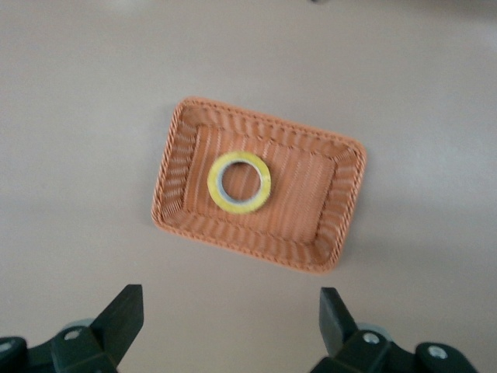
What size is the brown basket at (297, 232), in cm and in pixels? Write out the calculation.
True span: about 34.5 cm
Opposite edges: (162, 159), (352, 211)
Apparent span = sqrt((352 - 162)^2 + (211 - 159)^2) = 197 px
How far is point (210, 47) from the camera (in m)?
0.576
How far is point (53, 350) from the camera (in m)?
0.099
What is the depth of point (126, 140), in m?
0.600
